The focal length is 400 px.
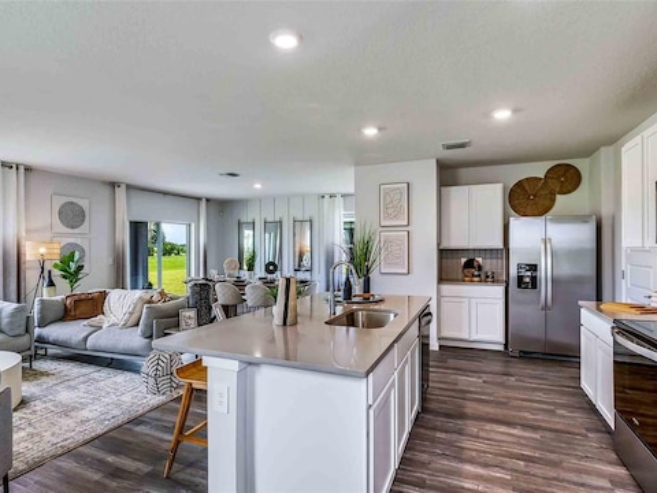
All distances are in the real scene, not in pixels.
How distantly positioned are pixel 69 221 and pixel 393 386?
242 inches

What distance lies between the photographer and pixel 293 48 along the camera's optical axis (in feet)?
7.51

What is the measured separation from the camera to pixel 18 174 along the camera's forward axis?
17.8ft

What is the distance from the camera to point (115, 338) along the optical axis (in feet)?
14.1

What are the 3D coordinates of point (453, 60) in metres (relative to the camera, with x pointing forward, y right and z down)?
(2.48, 0.76, -1.13)

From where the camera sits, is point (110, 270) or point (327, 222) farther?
point (327, 222)

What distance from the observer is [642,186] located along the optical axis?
2.99 meters

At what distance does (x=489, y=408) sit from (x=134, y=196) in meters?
6.92

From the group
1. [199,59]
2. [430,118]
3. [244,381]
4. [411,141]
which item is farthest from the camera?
[411,141]

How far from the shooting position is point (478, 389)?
3.82 metres

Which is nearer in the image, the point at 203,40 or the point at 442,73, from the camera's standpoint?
the point at 203,40

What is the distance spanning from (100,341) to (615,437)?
467 cm

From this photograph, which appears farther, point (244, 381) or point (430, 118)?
point (430, 118)

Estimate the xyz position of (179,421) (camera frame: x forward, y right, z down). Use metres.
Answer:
(2.39, -0.89, 1.05)

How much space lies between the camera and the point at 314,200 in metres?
8.90

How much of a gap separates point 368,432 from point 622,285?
3978mm

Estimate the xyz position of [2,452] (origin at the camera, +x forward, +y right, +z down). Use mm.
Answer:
(2010, -1670, 1053)

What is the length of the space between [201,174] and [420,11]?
16.0 feet

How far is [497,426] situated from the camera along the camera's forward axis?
3047 mm

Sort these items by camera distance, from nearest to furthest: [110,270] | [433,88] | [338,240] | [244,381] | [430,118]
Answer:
[244,381]
[433,88]
[430,118]
[110,270]
[338,240]

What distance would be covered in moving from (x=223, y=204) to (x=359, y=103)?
284 inches

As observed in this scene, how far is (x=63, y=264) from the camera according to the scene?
5878 millimetres

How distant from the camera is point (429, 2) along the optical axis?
1887 millimetres
